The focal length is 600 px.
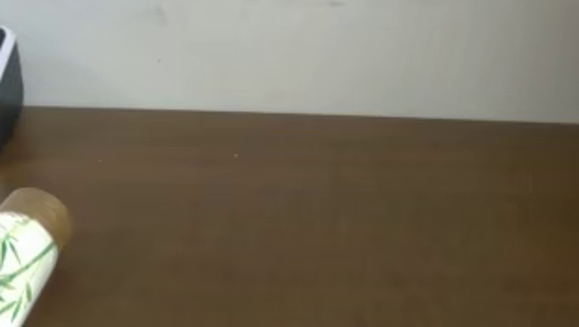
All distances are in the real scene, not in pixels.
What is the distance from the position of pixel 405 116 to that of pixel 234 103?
0.590ft

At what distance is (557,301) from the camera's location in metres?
0.387

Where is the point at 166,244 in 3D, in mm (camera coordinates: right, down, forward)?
(-86, 56, 414)

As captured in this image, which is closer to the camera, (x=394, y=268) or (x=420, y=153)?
(x=394, y=268)

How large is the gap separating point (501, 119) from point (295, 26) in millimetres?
242

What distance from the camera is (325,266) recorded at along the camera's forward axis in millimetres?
404

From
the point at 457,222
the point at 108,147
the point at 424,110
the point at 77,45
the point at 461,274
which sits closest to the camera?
the point at 461,274

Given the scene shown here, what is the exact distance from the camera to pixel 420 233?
17.59 inches

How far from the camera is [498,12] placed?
597 millimetres

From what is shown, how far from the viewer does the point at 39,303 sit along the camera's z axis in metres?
0.352

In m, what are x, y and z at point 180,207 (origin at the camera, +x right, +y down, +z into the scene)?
(-0.084, 0.034, 0.460)

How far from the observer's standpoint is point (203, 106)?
24.70 inches

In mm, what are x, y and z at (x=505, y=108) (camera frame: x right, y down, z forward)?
(226, -57, 646)

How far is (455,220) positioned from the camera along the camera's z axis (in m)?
0.466

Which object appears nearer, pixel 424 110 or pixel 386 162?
pixel 386 162

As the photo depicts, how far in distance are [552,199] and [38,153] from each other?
17.39 inches

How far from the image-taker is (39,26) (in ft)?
1.901

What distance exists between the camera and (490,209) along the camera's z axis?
0.487 meters

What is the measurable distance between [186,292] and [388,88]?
0.344m

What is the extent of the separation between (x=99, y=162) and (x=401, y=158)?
10.62 inches

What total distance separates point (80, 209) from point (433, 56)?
37.3 centimetres

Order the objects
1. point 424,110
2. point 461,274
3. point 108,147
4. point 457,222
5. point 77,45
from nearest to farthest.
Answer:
point 461,274 → point 457,222 → point 108,147 → point 77,45 → point 424,110

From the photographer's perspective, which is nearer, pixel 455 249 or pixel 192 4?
pixel 455 249
